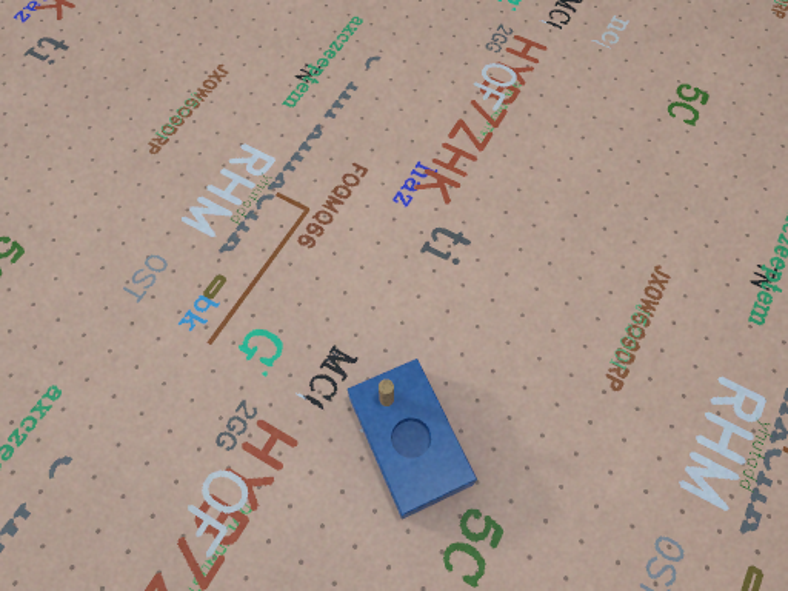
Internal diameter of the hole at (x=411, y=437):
1.8cm
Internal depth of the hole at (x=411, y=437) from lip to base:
0.6cm
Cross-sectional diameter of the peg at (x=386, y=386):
0.7cm
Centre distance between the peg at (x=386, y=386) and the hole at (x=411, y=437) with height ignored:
2.1cm
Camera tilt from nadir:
25°
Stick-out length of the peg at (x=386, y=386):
2.0cm
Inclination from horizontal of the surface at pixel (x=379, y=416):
0°
